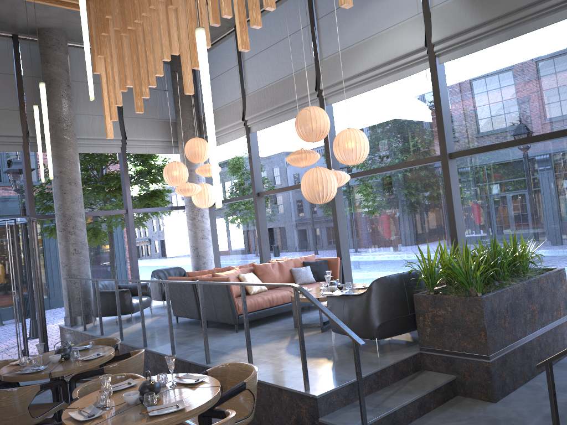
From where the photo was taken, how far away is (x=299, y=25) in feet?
27.3

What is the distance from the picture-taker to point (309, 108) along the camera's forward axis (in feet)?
20.8

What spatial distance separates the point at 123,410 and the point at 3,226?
5886mm

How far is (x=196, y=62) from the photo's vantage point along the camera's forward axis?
18.6 feet

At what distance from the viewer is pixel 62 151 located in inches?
346

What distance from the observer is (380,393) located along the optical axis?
4.20 m

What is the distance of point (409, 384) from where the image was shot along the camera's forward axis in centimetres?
433

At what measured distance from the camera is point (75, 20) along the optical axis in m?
8.67

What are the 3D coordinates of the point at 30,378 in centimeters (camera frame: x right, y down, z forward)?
(-235, 154, 456)

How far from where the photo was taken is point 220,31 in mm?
9837

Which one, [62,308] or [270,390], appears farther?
[62,308]

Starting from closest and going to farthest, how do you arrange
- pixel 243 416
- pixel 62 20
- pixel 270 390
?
pixel 243 416 < pixel 270 390 < pixel 62 20

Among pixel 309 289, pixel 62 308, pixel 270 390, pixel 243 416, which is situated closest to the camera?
pixel 243 416

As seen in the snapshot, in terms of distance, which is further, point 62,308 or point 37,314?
point 62,308

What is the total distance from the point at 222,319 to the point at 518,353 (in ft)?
12.1

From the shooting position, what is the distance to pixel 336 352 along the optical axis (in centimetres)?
496

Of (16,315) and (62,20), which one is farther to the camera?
(62,20)

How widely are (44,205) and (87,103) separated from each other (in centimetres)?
292

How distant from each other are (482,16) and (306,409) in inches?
192

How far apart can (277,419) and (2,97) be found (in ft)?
25.3

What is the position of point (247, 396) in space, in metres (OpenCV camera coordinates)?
(-0.30, 1.51, 4.02)

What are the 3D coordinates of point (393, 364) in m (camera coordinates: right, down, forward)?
(1.00, 1.38, 4.43)

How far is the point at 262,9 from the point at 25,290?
500 inches
